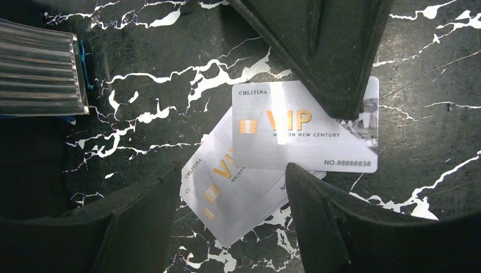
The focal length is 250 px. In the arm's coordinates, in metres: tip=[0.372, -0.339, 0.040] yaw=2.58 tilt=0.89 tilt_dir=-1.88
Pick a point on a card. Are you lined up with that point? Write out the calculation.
Card: at (286, 132)
Where the gripper would land if it went straight down: (238, 165)
Gap right in the image ≈ 0.032 m
Gap up in the image ≈ 0.021 m
Image right, in the arm's axes = (cos(yaw), sin(yaw)) = (cos(2.58), sin(2.58)) = (-0.846, 0.533)
Image up, in the arm's axes = (-sin(yaw), cos(yaw)) = (-0.533, -0.846)
Move = gap right × image right + gap up × image up = 0.032 × (-0.846, 0.533) + 0.021 × (-0.533, -0.846) = (-0.038, -0.001) m
Target = tip + move = (0.372, -0.339) + (-0.038, -0.001) = (0.334, -0.340) m
Length of the move = √((-0.038)² + (-0.001)²) = 0.038 m
Lined up (within 0.02 m)? 0.038 ≥ 0.02, so no
